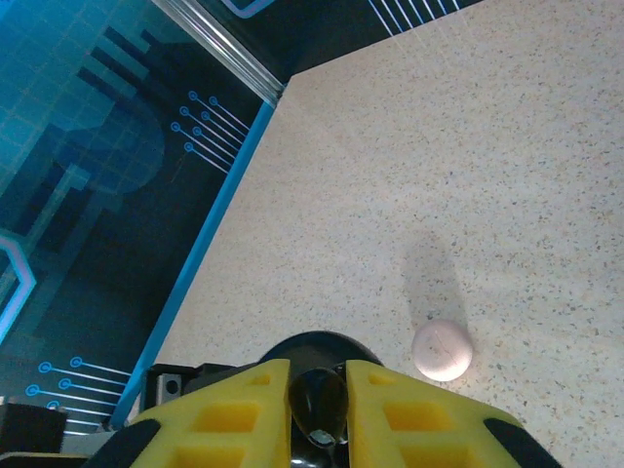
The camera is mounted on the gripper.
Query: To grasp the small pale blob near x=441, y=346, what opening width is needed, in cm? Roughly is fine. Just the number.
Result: 5
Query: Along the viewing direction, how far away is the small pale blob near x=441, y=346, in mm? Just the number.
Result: 302
